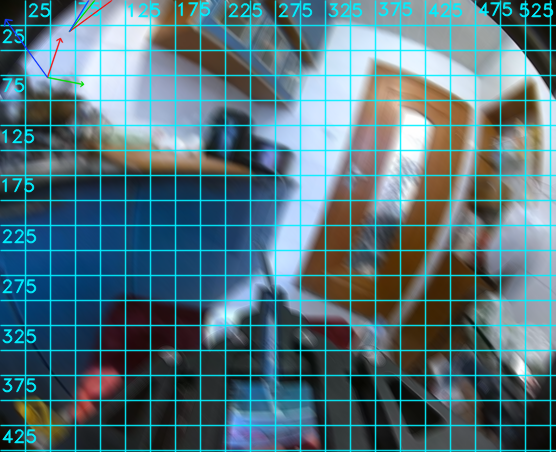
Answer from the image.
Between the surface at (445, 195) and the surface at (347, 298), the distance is 1.10 meters.
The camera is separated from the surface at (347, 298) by 1.58 meters.
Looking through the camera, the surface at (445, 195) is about 1.15 meters away.
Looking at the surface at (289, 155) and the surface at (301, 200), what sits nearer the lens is the surface at (289, 155).
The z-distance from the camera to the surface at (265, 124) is 1.54 meters.
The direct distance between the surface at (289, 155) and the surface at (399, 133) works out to 0.82 meters.
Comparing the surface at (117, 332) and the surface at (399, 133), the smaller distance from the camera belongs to the surface at (117, 332).
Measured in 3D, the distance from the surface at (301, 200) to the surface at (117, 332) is 1.46 meters.
